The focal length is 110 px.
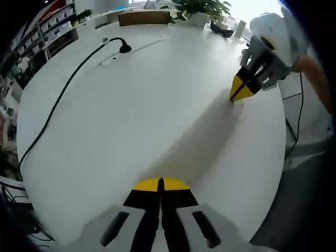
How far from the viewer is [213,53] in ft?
1.020

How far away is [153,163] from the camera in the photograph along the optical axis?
15.6 centimetres

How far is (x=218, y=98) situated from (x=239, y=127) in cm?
7.8

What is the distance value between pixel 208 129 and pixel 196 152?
0.047 metres

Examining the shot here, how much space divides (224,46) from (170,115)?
1.703 feet

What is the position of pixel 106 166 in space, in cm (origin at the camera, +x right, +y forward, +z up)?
(-8.8, 14.7, -5.9)

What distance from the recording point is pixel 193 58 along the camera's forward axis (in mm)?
273

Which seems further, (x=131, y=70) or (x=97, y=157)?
(x=131, y=70)

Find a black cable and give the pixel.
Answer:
(56,104)

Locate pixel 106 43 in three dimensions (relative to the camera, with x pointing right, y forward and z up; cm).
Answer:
(-15.0, 19.8, 22.1)

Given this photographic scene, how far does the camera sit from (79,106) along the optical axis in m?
0.183

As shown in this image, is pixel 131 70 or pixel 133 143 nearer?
pixel 133 143

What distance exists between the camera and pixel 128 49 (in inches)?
10.25

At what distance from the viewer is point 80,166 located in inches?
5.49

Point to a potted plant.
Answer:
[202,8]

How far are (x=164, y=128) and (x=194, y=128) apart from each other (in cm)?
5.1

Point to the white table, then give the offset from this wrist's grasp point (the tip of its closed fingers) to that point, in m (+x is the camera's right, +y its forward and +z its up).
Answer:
[131,105], offset (-0.057, 0.067, 0.091)

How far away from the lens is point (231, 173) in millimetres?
155

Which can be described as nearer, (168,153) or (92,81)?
(168,153)

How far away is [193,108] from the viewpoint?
199 mm
